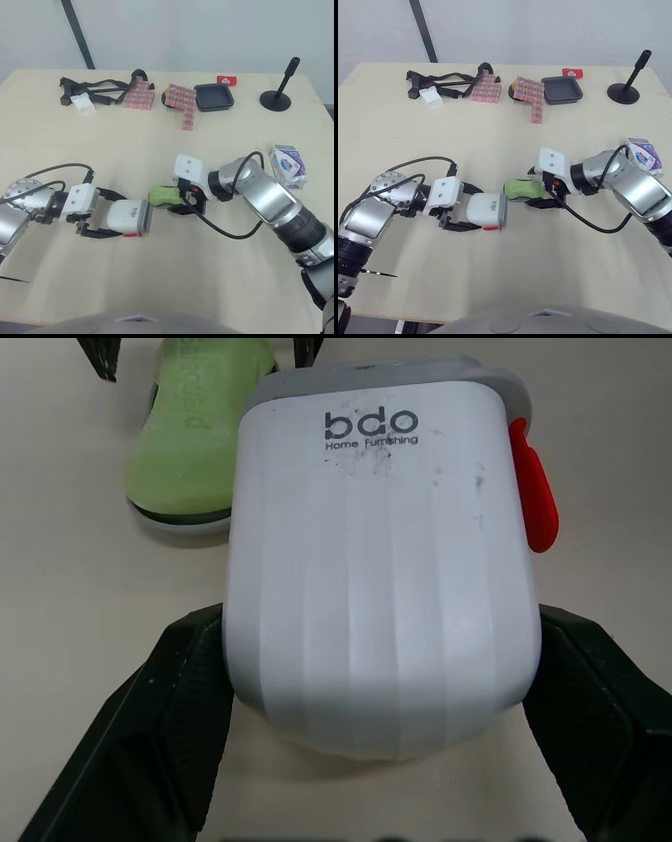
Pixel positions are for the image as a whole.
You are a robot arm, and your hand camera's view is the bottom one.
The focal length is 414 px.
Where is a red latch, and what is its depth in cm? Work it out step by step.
Location: (534, 497)
Opposite edges: (523, 418), (547, 550)
Size in the image = sqrt((547 - 523)^2 + (550 - 418)^2) = 134 px
True size: about 3.1 cm
Depth = focal length * true size / size in the image = 414 * 3.1 / 134 = 9.6 cm
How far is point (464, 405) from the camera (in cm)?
8.3
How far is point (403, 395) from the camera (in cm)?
8.4
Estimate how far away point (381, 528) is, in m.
0.073
